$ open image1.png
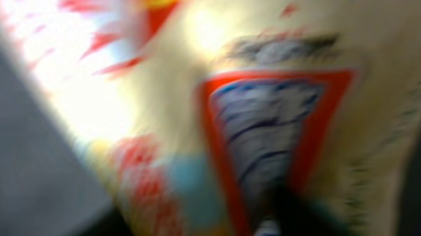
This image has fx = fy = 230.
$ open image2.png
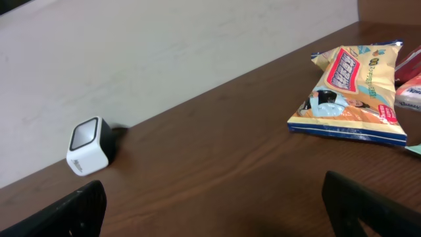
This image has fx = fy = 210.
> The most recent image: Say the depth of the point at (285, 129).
Looks like 35.9 centimetres.
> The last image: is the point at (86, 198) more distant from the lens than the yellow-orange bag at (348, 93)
no
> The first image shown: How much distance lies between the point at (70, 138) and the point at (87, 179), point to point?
Estimated: 1.9 centimetres.
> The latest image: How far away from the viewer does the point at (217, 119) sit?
Maybe 46.8 centimetres.
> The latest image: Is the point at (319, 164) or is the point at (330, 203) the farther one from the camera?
That would be the point at (319, 164).
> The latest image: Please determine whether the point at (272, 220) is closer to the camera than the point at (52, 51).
yes
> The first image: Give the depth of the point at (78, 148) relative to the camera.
Roughly 9.2 centimetres.
